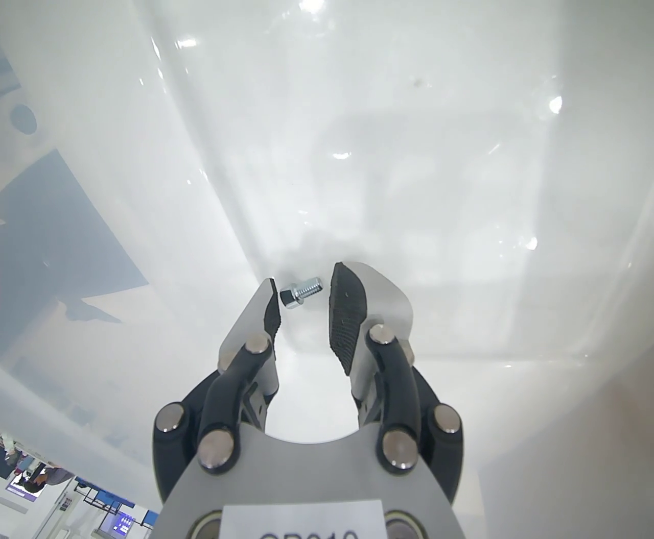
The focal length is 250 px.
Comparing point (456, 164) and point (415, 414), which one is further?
point (456, 164)

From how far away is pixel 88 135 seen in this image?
0.113 m

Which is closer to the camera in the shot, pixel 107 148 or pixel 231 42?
pixel 231 42

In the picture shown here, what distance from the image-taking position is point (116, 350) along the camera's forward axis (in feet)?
0.818

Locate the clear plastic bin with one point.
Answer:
(459, 153)

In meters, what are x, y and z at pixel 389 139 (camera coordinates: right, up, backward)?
(0.028, 0.051, -0.094)

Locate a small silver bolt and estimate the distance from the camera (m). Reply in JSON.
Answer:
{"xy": [300, 296], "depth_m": 0.143}

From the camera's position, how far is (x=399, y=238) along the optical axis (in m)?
0.116

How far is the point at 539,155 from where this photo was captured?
8.6 centimetres

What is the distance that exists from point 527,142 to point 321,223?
88mm

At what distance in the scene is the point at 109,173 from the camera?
0.124 metres

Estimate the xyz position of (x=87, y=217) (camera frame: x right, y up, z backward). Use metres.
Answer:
(-0.141, 0.032, -0.145)

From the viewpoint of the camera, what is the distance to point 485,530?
203mm

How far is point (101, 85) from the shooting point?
0.098m

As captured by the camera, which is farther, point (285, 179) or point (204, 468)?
point (285, 179)

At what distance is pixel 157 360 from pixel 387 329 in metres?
0.246

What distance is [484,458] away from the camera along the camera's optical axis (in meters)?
0.205

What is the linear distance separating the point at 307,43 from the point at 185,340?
215 millimetres
